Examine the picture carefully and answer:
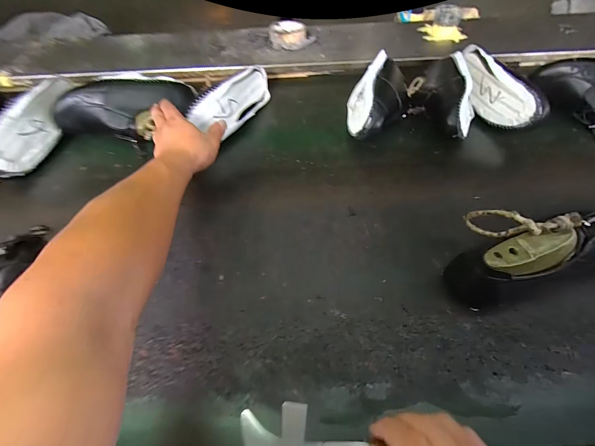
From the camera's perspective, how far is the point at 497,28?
856mm

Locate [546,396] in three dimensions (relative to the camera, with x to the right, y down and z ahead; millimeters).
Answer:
(247, 172, 293)

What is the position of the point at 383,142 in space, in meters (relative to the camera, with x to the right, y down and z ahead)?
(0.155, -0.145, 0.532)

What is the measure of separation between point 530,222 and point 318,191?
265 millimetres

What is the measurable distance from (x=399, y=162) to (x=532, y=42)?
0.594m

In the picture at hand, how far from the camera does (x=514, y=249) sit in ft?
1.003

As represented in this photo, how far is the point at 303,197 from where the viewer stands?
45.4cm

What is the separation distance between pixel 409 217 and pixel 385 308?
0.495ft

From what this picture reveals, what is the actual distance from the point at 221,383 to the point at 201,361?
0.033 meters

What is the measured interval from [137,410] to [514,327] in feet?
1.342

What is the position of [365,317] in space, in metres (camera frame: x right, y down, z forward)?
(0.079, 0.109, 0.341)

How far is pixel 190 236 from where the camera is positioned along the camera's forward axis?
41.7 cm

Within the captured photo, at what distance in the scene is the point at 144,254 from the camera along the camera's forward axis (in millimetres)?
237

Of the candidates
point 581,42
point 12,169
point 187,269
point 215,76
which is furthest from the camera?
point 581,42

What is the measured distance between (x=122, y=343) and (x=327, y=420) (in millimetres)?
200

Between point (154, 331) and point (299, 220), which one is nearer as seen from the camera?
point (154, 331)

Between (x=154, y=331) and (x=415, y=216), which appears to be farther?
(x=415, y=216)

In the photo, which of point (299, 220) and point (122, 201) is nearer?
point (122, 201)

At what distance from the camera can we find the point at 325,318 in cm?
34.3

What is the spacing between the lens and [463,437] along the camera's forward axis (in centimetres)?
21.3

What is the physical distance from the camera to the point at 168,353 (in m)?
0.323

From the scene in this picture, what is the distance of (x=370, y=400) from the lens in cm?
29.3

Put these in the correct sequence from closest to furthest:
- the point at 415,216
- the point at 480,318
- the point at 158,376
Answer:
1. the point at 158,376
2. the point at 480,318
3. the point at 415,216
